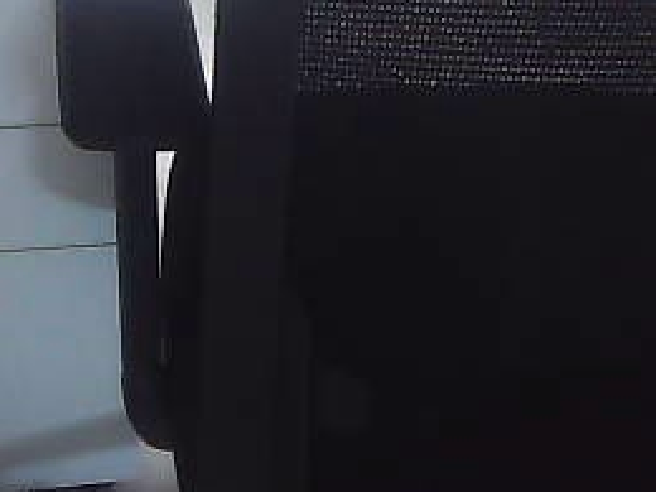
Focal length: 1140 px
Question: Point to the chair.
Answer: x=642, y=16

